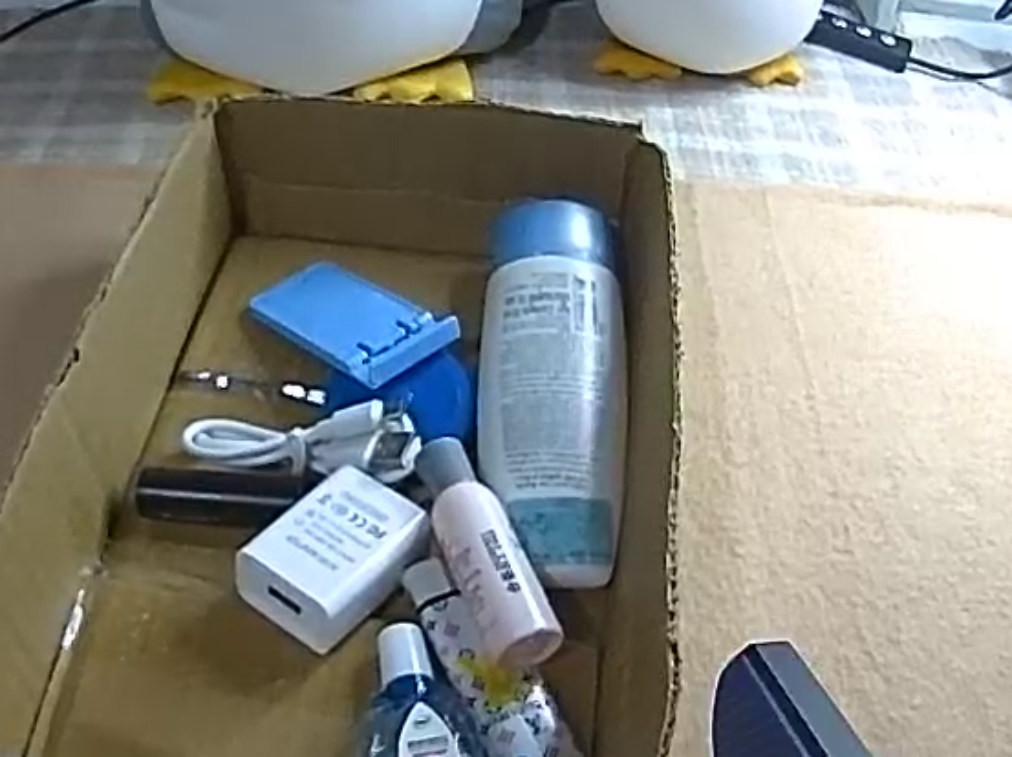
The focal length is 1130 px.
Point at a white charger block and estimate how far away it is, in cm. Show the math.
Position in the image: (333, 558)
Edge pixels: (269, 619), (396, 492)
Span in pixels = sqrt((396 - 269)^2 + (619 - 492)^2) = 180 px
True span: about 5.2 cm
Depth = focal length * true span / span in pixels = 1130 * 5.2 / 180 = 32.6 cm
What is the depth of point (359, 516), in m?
0.320
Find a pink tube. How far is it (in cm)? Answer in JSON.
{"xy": [502, 567], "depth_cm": 29.5}
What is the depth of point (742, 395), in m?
0.381
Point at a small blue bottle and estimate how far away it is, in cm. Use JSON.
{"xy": [419, 745], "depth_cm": 27.4}
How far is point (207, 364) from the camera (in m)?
0.394
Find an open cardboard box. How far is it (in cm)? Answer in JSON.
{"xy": [77, 421], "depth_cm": 32.7}
